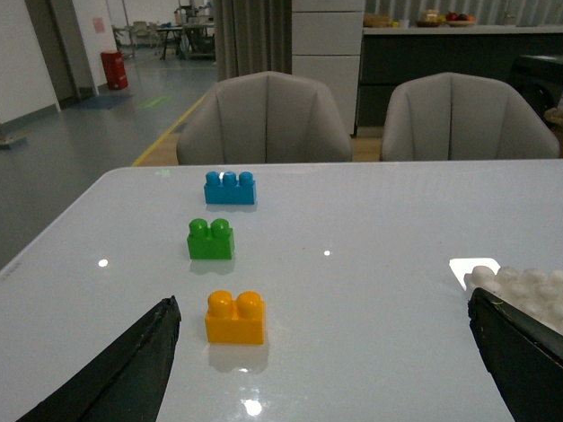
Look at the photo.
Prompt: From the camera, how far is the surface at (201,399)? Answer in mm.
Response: About 348 mm from the camera.

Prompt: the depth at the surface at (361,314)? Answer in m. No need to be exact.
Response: It's about 0.44 m away.

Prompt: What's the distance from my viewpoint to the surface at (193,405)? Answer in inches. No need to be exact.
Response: Around 13 in.

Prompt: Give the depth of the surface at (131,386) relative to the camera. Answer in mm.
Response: Roughly 74 mm from the viewpoint.

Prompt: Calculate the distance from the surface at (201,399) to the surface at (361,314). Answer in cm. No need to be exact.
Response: It comes to 21 cm.

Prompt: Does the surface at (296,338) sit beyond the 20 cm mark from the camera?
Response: yes

